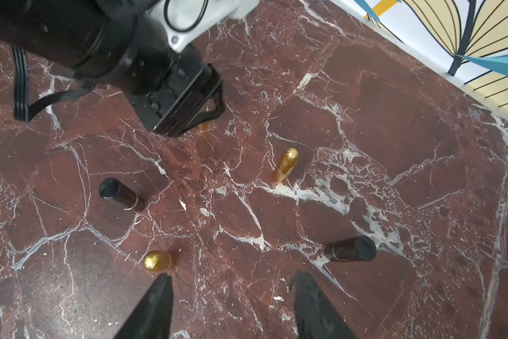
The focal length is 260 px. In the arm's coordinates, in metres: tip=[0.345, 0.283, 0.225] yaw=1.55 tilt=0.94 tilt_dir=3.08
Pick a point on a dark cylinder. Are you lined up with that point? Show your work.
Dark cylinder: at (354, 249)
Going straight down, the gripper lands at: (221, 283)
Gap right in the picture ≈ 0.116 m
Gap up in the picture ≈ 0.026 m
Picture right, in the arm's axes = (cos(yaw), sin(yaw)) = (cos(1.55), sin(1.55)) = (0.021, 1.000)
Picture up, in the arm's axes = (-sin(yaw), cos(yaw)) = (-1.000, 0.021)
Move = gap right × picture right + gap up × picture up = 0.116 × (0.021, 1.000) + 0.026 × (-1.000, 0.021) = (-0.024, 0.117) m
Goal = tip + move = (0.345, 0.283) + (-0.024, 0.117) = (0.321, 0.400) m
Length of the move = √((-0.024)² + 0.117²) = 0.119 m
Lined up (within 0.02 m)? 0.119 ≥ 0.02, so no
